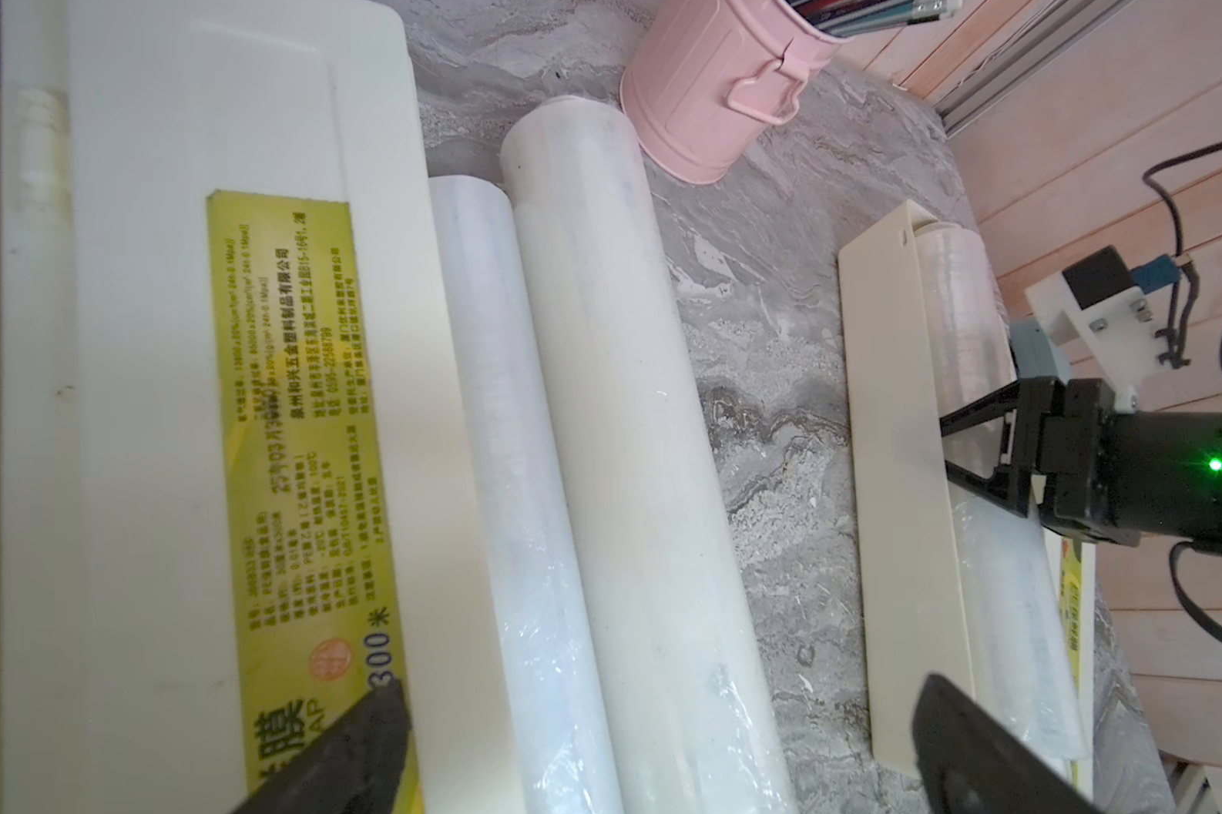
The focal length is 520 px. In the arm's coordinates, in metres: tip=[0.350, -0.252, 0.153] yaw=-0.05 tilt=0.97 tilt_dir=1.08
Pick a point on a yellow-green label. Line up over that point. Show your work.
Yellow-green label: pixel (303, 476)
Where the gripper would land: (512, 669)
Error right in the image ≈ -0.064 m
Error up in the image ≈ 0.042 m
Image right, in the arm's axes = (cos(yaw), sin(yaw)) = (cos(-0.05), sin(-0.05)) = (0.999, -0.050)
Image up, in the arm's axes = (-sin(yaw), cos(yaw)) = (0.050, 0.999)
Move = error right × image right + error up × image up = -0.064 × (0.999, -0.050) + 0.042 × (0.050, 0.999) = (-0.062, 0.045) m
Target = tip + move = (0.350, -0.252) + (-0.062, 0.045) = (0.288, -0.207) m
Distance to move = √((-0.062)² + 0.045²) = 0.077 m
Lined up already (within 0.02 m)? 0.077 ≥ 0.02, so no
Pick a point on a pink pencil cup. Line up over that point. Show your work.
Pink pencil cup: pixel (730, 55)
Where the gripper would land: (512, 669)
Error right in the image ≈ 0.077 m
Error up in the image ≈ 0.270 m
Image right, in the arm's axes = (cos(yaw), sin(yaw)) = (cos(-0.05), sin(-0.05)) = (0.999, -0.050)
Image up, in the arm's axes = (-sin(yaw), cos(yaw)) = (0.050, 0.999)
Move = error right × image right + error up × image up = 0.077 × (0.999, -0.050) + 0.270 × (0.050, 0.999) = (0.090, 0.266) m
Target = tip + move = (0.350, -0.252) + (0.090, 0.266) = (0.440, 0.014) m
Distance to move = √(0.090² + 0.266²) = 0.281 m
Lined up already (within 0.02 m)? 0.281 ≥ 0.02, so no
